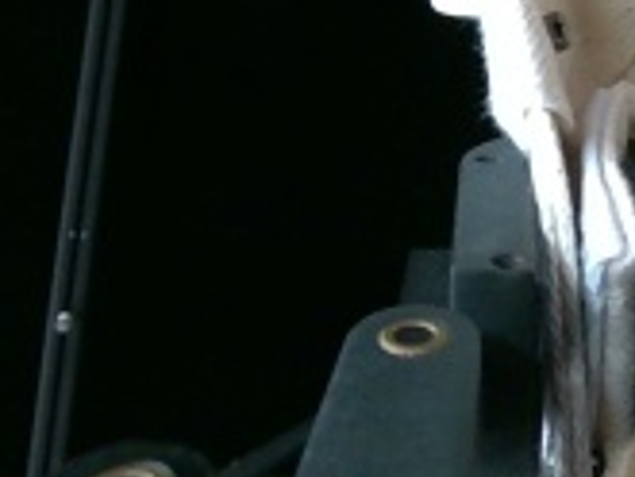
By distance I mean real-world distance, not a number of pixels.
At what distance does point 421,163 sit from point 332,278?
199mm

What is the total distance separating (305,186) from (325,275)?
12.5 centimetres

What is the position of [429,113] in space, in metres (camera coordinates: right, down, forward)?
(0.156, -0.174, 1.156)

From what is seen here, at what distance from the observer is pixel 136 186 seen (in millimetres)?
1103

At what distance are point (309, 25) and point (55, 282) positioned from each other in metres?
0.441

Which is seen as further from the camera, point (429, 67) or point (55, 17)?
point (429, 67)

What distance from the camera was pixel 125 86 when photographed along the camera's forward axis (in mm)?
1076

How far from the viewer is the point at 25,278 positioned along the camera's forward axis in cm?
110.0

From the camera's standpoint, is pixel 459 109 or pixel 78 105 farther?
pixel 459 109

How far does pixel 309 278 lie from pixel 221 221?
0.142 m

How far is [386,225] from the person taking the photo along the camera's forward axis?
117.4cm

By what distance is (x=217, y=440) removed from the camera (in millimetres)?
1188

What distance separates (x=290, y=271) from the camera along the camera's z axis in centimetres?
116.2

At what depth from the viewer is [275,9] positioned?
1.092 meters

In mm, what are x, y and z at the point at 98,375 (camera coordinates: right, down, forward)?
(-261, 165, 1138)

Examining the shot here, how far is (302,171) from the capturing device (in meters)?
1.138

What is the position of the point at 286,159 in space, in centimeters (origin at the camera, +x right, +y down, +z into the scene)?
(-3.6, -10.5, 113.2)

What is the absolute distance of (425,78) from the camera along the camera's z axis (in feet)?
3.757

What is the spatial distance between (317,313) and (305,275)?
5.7 cm

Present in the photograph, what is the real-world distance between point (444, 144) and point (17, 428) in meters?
0.640
